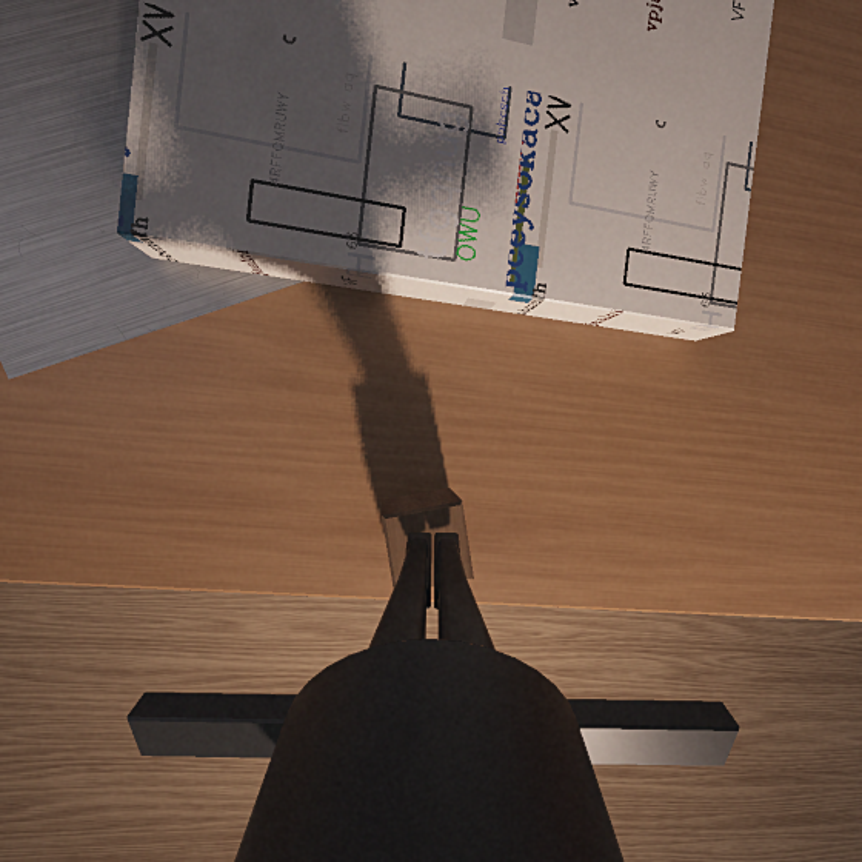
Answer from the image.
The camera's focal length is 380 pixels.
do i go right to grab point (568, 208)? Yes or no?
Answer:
yes
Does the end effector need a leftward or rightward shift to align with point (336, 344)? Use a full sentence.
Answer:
Point (336, 344) is positioned to the gripper's left.
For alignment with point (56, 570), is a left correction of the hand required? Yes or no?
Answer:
yes
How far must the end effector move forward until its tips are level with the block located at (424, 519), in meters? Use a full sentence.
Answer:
Along the tool axis, the block located at (424, 519) sits beyond the tool tip by 0.006 meters.
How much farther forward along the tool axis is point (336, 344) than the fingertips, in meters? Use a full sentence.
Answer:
In the gripper's forward direction, the gap from the tips to point (336, 344) measures 0.055 meters.
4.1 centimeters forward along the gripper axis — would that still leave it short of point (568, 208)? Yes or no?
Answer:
yes
